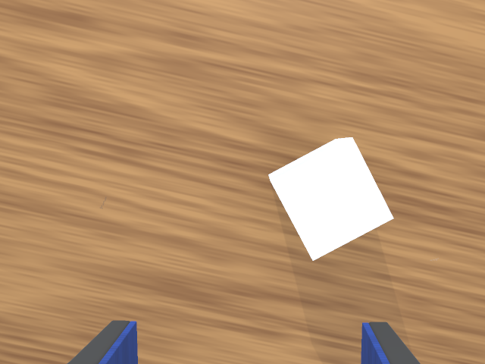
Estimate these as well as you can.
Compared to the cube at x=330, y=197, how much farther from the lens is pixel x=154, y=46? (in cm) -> 2.8 centimeters
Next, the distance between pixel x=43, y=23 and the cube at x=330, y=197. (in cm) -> 12.5 centimeters
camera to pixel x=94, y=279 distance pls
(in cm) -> 17.0 centimeters
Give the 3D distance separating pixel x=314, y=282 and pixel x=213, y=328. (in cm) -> 4.5 centimeters
